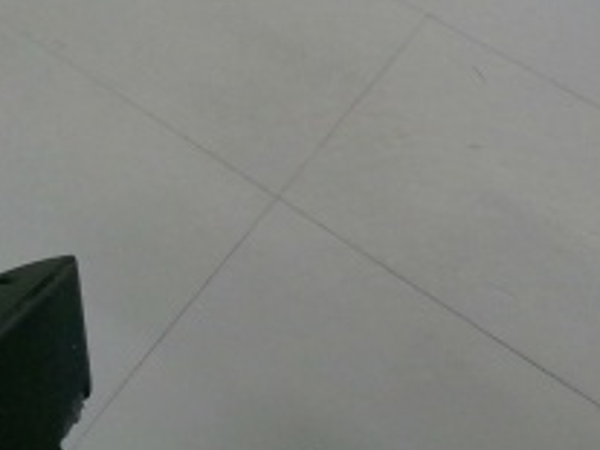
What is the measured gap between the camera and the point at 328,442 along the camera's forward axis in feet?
0.56

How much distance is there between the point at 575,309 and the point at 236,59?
139 mm

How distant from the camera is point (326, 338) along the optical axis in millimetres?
181

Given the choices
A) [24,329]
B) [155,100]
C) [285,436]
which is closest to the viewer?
[24,329]

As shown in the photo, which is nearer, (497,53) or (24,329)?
(24,329)

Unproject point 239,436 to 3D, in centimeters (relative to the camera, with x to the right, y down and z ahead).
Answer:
(-1.6, 5.8, 17.0)

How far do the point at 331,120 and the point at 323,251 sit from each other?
0.05 m

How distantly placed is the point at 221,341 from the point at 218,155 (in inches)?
2.43

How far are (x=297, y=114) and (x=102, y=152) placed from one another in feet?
0.21

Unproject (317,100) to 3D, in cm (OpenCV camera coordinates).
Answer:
(0.6, -4.2, 21.6)

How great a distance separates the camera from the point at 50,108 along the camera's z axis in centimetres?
21.4

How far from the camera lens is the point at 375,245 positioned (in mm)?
194

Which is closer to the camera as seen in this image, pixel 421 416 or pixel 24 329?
pixel 24 329

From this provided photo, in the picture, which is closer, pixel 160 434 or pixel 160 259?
pixel 160 434

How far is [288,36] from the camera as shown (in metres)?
0.23

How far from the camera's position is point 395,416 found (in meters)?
0.17

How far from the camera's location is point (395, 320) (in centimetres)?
18.4

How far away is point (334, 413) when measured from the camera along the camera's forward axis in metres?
0.17

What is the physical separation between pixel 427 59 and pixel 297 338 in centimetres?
11.0

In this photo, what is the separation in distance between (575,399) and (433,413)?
0.04 m

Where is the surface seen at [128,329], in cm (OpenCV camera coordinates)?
(-4.9, 3.0, 18.3)

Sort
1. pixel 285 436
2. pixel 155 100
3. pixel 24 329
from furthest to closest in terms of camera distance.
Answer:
pixel 155 100 → pixel 285 436 → pixel 24 329

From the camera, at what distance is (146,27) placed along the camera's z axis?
0.23m
